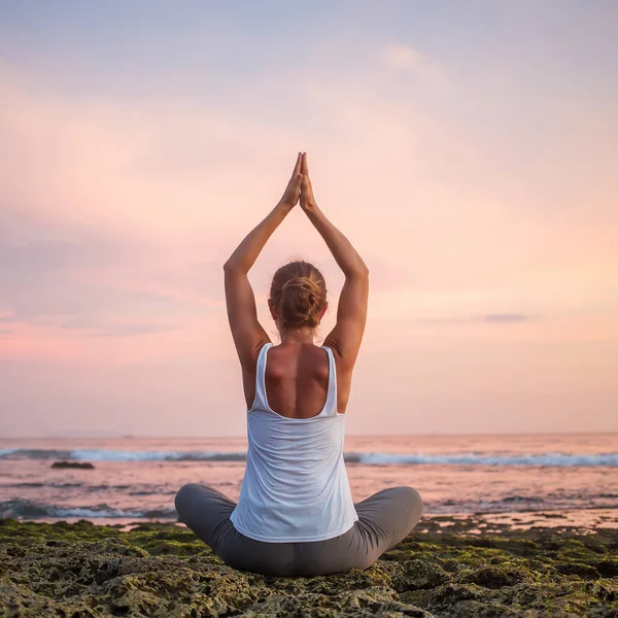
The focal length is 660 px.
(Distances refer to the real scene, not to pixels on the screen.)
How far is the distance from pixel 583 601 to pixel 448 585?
63 centimetres

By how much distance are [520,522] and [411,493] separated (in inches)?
265

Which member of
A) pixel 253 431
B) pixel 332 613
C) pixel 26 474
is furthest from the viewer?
pixel 26 474

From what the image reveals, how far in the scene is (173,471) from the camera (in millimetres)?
21281

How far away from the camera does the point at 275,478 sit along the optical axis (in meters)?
3.46

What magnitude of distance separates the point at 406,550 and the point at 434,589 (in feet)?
12.0

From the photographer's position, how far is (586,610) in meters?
2.66

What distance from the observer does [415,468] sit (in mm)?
23484

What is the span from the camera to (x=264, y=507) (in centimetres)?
346

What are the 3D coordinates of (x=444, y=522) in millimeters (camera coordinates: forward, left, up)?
(9867, -2027, -3199)

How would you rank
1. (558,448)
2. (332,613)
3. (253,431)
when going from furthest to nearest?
(558,448) → (253,431) → (332,613)

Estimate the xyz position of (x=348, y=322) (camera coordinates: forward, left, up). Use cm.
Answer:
(365, -22, -8)

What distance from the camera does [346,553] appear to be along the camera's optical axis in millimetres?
3520

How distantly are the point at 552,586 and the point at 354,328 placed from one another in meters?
1.59

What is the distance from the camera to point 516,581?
3.43 m

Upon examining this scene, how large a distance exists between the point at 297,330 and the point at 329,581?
131 cm

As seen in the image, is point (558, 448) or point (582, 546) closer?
point (582, 546)

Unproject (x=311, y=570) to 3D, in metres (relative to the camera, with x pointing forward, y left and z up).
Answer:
(3.47, -0.01, -1.37)

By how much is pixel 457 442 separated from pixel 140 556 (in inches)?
1577

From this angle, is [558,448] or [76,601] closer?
[76,601]

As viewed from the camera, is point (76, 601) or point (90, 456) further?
point (90, 456)

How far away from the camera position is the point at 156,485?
53.5ft

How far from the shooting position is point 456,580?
138 inches
